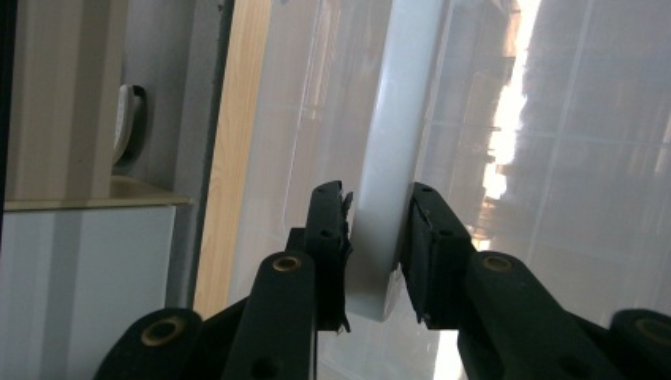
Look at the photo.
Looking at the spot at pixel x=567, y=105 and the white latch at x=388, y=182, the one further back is the spot at pixel x=567, y=105.
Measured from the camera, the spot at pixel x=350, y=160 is 13 inches away.
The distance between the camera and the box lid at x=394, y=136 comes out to 3 inches.
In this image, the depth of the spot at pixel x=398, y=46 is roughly 3 inches.
